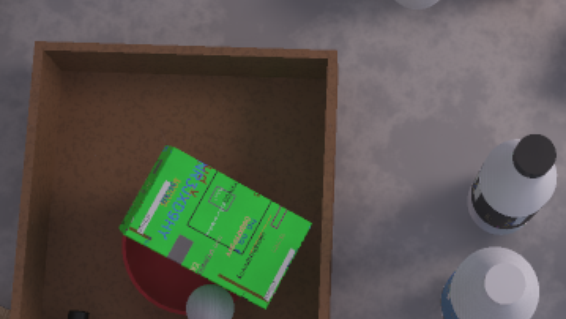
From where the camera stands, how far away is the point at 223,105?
1161mm

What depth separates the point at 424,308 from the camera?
3.673 feet

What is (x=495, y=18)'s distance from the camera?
1165mm

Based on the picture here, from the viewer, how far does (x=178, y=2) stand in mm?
1184

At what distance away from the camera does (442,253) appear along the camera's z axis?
3.699 feet

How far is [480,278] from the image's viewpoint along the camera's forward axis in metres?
0.942

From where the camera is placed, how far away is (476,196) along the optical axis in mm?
1054

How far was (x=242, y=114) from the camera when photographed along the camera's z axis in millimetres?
1158

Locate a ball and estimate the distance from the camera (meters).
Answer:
[210, 308], 1.054 meters
